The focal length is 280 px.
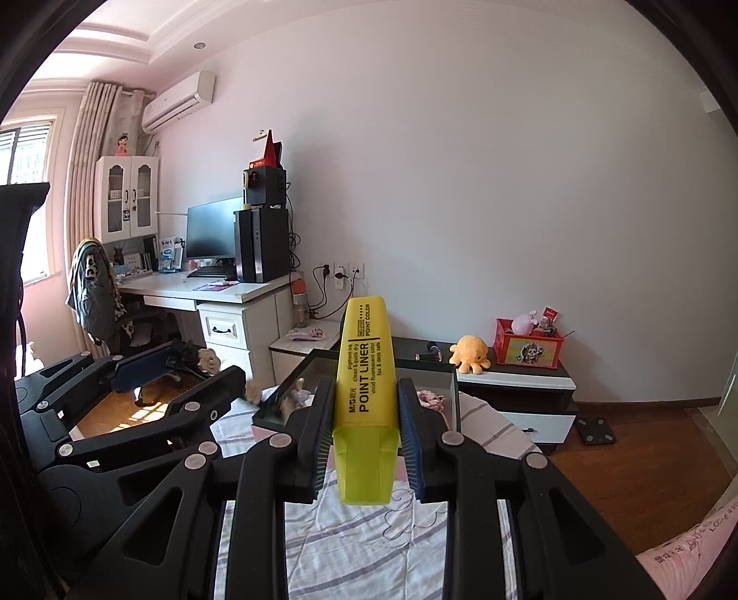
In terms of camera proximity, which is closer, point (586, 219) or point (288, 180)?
point (586, 219)

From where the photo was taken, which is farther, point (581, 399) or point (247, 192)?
point (581, 399)

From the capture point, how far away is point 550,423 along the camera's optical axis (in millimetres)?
1048

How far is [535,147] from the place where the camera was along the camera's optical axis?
107.6 cm

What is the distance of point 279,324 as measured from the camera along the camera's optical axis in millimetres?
1429

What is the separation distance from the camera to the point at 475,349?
1174mm

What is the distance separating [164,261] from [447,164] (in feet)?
7.09

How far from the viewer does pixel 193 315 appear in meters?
2.02

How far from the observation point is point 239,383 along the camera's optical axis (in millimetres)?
137

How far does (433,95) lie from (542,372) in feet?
4.95

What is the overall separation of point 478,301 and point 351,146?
1.06 metres

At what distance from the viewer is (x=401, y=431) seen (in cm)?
9.5

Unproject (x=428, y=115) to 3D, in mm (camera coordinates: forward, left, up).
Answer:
(1184, -339, 1043)

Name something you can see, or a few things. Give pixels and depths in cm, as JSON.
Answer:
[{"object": "yellow highlighter", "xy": [367, 393], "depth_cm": 10.7}, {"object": "bed", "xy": [351, 554], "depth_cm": 21.6}]

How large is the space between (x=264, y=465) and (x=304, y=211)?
1.60m

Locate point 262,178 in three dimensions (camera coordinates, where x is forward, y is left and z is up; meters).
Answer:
(1.227, 0.501, 0.682)

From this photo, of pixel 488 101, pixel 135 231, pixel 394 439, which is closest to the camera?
pixel 394 439

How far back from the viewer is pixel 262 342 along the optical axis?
1302 mm
